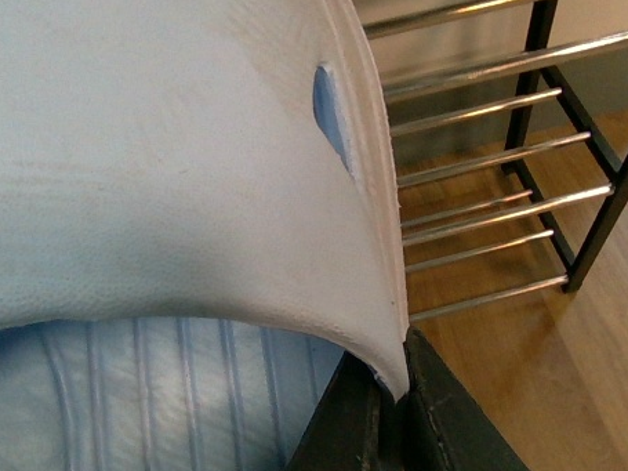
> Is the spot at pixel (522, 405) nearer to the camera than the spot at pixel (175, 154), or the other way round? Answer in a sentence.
It looks like the spot at pixel (175, 154) is nearer.
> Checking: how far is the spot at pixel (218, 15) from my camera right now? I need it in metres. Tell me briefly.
0.083 meters.
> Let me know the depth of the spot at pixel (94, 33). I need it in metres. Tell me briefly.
Roughly 0.075 meters.
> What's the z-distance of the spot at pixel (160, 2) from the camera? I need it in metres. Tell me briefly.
0.080 meters.
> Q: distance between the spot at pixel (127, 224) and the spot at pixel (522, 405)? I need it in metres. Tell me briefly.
Around 0.559 meters, point to point.
